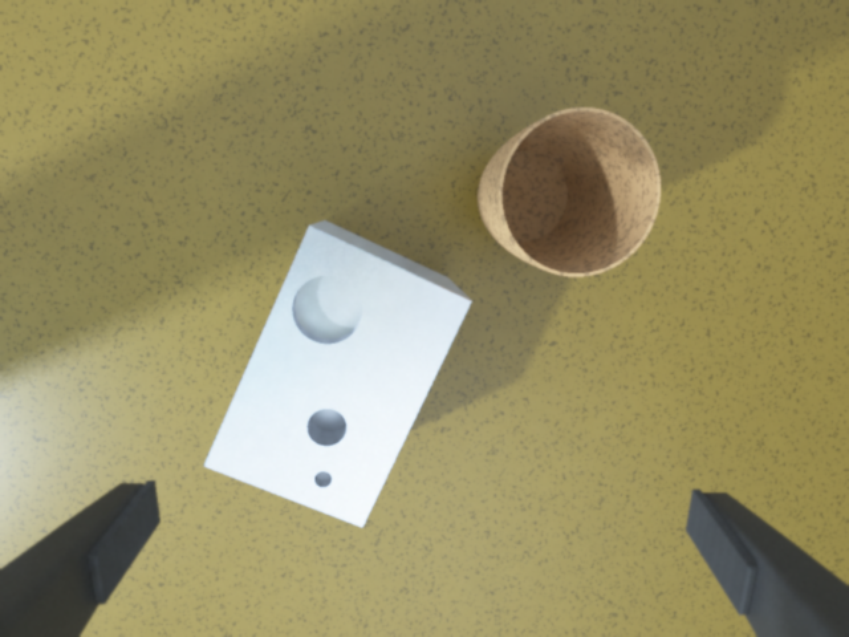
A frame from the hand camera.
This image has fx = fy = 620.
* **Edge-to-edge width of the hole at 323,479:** 0.7 cm
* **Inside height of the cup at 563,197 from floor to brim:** 8.2 cm
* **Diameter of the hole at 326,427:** 1.5 cm
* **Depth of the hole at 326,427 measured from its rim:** 1.7 cm
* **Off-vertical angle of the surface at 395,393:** 90 degrees
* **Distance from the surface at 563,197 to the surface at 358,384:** 14.1 cm
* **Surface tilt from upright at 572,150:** 7 degrees
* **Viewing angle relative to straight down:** 12 degrees
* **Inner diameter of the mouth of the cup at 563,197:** 5.7 cm
